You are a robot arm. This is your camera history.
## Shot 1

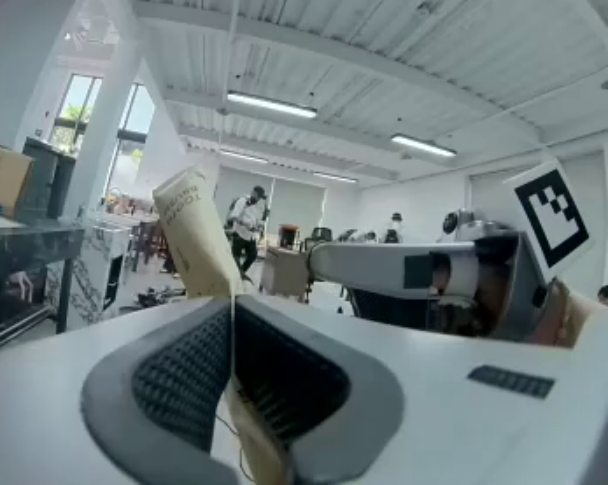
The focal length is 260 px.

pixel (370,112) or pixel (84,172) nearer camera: Pixel (84,172).
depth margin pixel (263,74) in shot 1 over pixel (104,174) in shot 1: 0.83 m.
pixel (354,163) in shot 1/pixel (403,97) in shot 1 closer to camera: Pixel (403,97) in shot 1.
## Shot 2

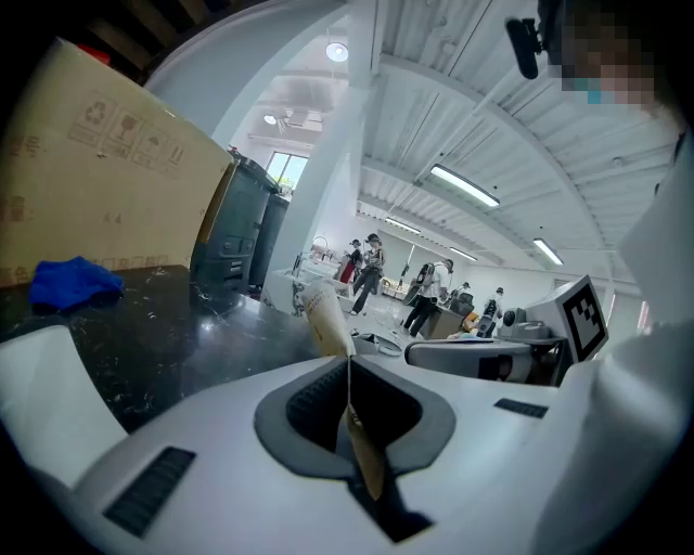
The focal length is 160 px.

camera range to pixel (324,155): 1.15 m.
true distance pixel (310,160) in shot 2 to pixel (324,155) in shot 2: 0.12 m.
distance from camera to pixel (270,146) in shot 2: 5.59 m.
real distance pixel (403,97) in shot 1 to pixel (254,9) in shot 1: 2.14 m.
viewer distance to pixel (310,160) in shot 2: 1.15 m.
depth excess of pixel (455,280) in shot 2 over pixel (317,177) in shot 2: 3.05 m.
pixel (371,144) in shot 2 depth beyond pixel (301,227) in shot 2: 0.98 m.
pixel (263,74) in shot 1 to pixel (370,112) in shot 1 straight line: 1.66 m.
